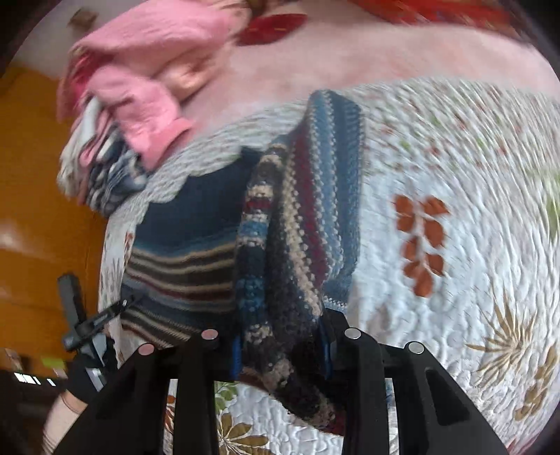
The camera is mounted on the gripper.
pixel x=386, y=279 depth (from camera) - 6.9 in.
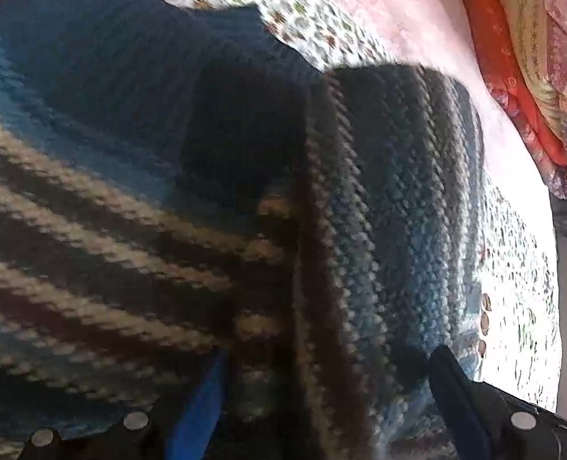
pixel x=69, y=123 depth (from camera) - 4.5 in.
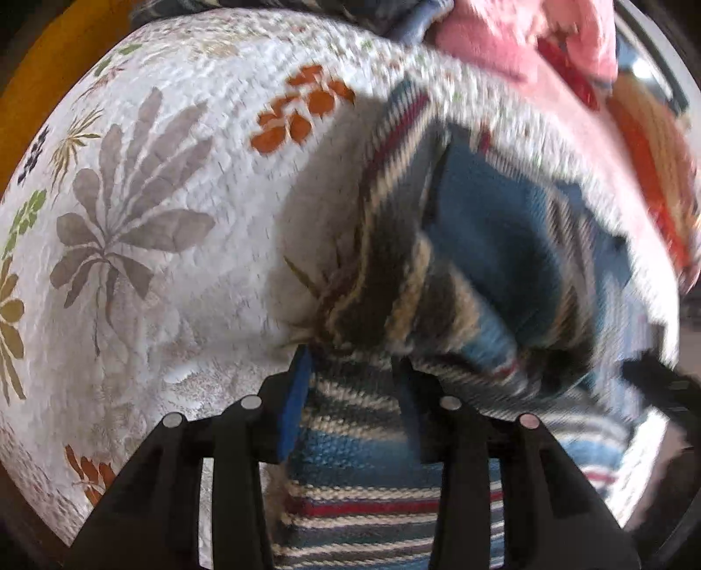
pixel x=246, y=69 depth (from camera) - 5.8 in.
